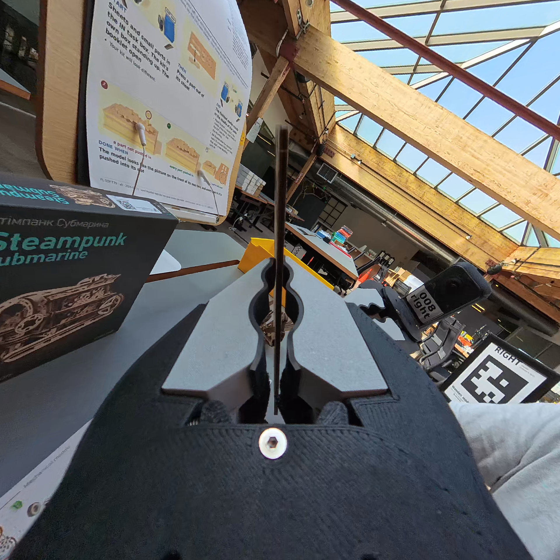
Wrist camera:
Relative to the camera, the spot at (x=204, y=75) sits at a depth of 0.3 m.
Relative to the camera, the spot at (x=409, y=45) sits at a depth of 3.7 m.
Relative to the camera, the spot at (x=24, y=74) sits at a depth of 3.0 m.
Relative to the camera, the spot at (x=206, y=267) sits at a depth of 0.6 m.
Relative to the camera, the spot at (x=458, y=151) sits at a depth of 3.7 m.
